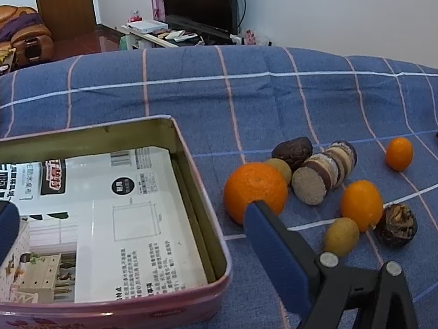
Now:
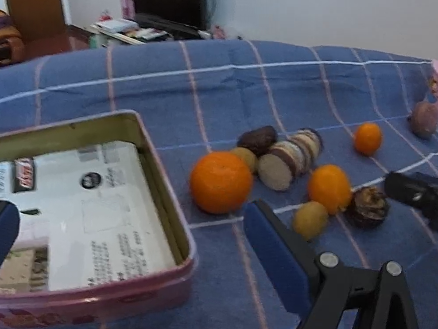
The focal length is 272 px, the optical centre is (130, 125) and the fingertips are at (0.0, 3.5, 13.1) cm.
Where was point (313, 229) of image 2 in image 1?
[345, 247]
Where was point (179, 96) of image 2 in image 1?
[214, 102]
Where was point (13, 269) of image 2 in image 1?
[37, 274]
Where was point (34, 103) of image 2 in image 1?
[65, 103]
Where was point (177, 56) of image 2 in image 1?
[213, 61]
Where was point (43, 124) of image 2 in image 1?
[74, 126]
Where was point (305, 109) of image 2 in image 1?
[339, 121]
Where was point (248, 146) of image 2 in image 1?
[284, 157]
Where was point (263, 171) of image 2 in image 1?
[297, 184]
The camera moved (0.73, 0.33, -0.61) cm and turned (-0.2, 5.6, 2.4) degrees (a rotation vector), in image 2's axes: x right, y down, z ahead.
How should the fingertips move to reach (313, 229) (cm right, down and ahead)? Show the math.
Match in image 1: (345, 247)
Lens distortion: too large to triangulate
Estimated depth ≈ 14.1 cm
Right of the camera ≈ 12.2 cm
Down from the camera ≈ 6.9 cm
Offset = (right, down, depth) − fingertips = (12.2, 6.9, 14.1) − (0.0, 3.5, 13.1) = (12.2, 3.4, 1.0) cm
Between the fingers? no
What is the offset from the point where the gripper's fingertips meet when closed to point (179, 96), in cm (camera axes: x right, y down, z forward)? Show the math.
Match in image 1: (214, 102)
Lens distortion: small
With the camera's turn undone = (214, 102) rotated by (0.2, -5.6, -2.4) degrees = (185, 99)
Shift in x = 185 − 179 = 6 px, too small to triangulate
Estimated depth ≈ 28.9 cm
Right of the camera ≈ 5.3 cm
Down from the camera ≈ -3.2 cm
Offset = (right, down, depth) − fingertips = (5.3, -3.2, 28.9) − (0.0, 3.5, 13.1) = (5.3, -6.7, 15.8) cm
Between the fingers? no
